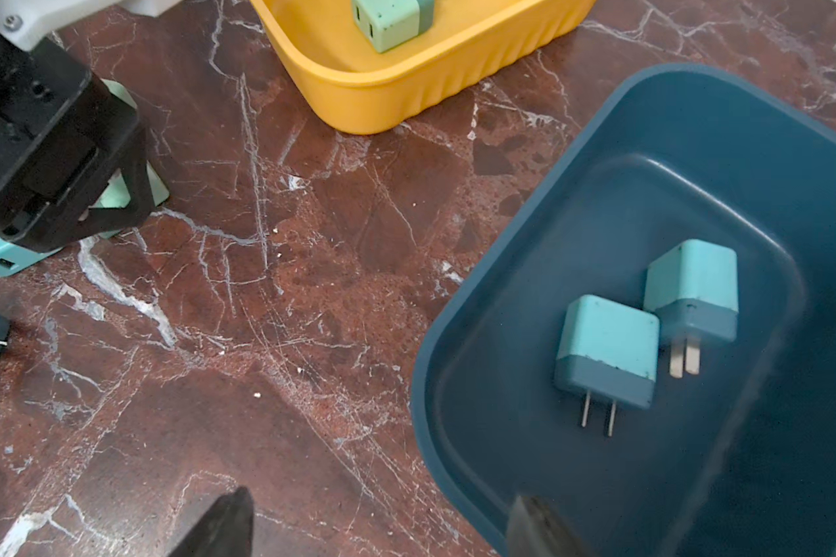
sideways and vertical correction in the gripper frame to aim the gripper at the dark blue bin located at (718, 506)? Right 163 mm, down 106 mm.
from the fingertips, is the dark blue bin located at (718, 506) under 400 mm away Yes.
